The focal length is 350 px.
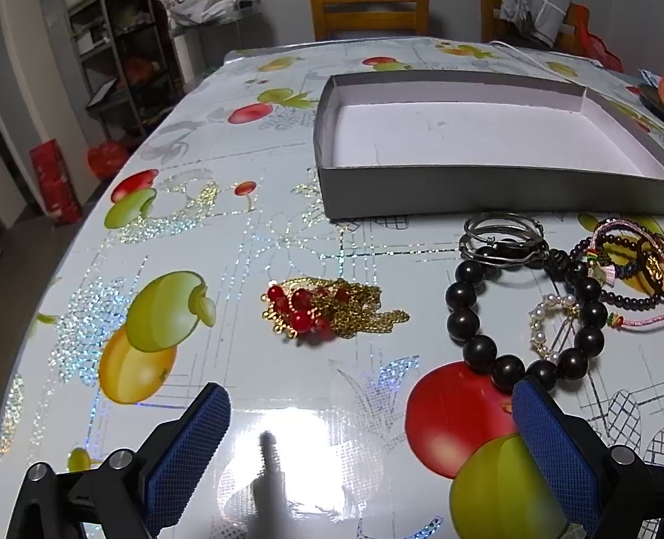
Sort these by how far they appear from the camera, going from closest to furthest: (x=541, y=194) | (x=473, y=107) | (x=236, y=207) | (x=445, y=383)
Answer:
(x=445, y=383), (x=541, y=194), (x=236, y=207), (x=473, y=107)

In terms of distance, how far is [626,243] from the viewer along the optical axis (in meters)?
0.16

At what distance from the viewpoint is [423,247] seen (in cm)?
18.8

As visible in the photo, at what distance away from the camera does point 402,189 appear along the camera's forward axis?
190 mm

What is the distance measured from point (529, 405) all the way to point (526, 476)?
40mm

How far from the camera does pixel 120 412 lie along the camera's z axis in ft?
0.47

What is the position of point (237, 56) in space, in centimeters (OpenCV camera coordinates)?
(-19.2, -41.1, 56.6)

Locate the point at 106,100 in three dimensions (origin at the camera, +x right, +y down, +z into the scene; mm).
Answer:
(-1557, -1145, 1784)

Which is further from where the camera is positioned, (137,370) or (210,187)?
(210,187)

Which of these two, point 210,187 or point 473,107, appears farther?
point 473,107

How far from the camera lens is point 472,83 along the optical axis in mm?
303

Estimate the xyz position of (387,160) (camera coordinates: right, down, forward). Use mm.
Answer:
(40, -81, 248)

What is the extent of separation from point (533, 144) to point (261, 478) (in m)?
0.31

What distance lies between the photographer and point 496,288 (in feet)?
0.53

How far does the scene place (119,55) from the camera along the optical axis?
5.408 ft

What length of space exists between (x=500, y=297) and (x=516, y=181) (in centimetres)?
7.4

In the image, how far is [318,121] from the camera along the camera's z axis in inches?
9.37

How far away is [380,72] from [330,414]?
313 millimetres

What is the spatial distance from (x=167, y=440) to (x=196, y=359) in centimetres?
8.5

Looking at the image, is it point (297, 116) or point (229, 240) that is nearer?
point (229, 240)

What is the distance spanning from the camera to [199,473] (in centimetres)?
8.5

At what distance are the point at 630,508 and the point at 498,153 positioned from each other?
0.26 metres

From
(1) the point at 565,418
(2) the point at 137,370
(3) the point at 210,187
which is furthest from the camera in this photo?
(3) the point at 210,187
